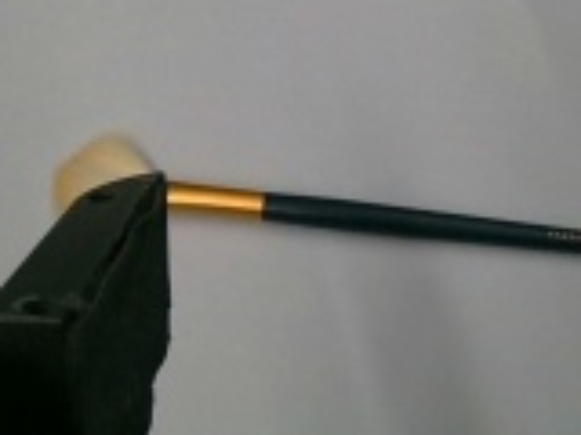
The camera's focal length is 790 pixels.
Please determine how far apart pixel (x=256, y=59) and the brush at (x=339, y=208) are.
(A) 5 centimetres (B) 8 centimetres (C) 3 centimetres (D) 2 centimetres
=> (A) 5 centimetres
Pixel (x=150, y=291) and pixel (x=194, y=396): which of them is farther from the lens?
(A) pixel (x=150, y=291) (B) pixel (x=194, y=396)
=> (B) pixel (x=194, y=396)
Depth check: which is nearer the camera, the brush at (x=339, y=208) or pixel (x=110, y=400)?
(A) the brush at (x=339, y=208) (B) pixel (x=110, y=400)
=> (B) pixel (x=110, y=400)
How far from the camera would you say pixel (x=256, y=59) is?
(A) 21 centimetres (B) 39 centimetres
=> (A) 21 centimetres
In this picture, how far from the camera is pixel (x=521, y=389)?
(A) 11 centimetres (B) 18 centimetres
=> (B) 18 centimetres
